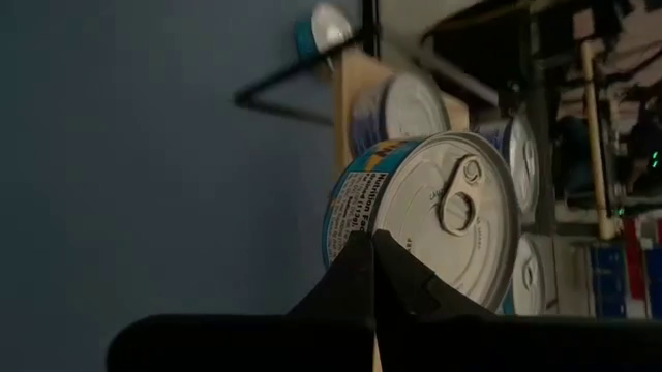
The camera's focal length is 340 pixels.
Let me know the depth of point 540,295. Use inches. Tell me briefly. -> 12.0 in from the camera.
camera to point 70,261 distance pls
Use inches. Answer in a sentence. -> It's 9.2 in away.
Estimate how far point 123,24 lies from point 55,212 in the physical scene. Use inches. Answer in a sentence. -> It comes to 6.1 in.
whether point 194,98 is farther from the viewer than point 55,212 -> Yes
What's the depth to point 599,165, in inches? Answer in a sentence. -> Point 599,165 sits about 84.4 in away.
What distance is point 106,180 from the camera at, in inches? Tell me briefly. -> Looks like 9.9 in.
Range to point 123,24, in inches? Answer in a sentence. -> The camera is 10.5 in from point 123,24.
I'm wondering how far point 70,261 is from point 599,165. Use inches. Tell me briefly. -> Somewhere around 106.1 in.
